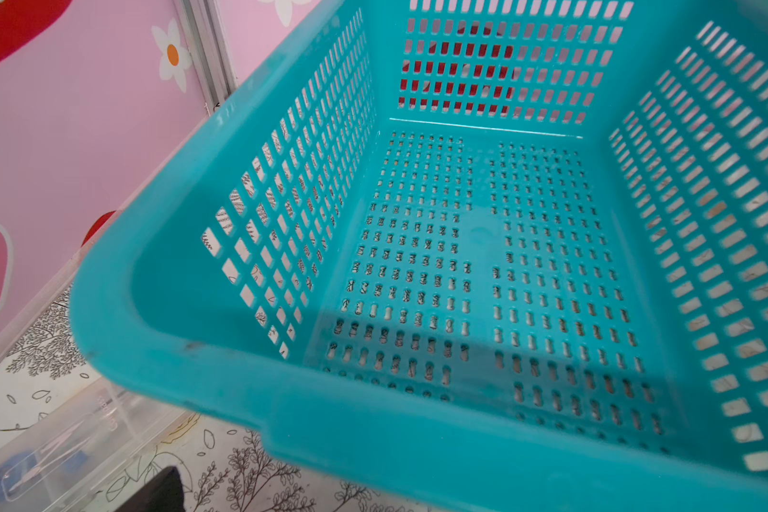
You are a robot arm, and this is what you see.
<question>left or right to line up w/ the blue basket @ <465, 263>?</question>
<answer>right</answer>
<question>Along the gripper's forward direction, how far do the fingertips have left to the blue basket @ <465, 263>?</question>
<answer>142 mm</answer>
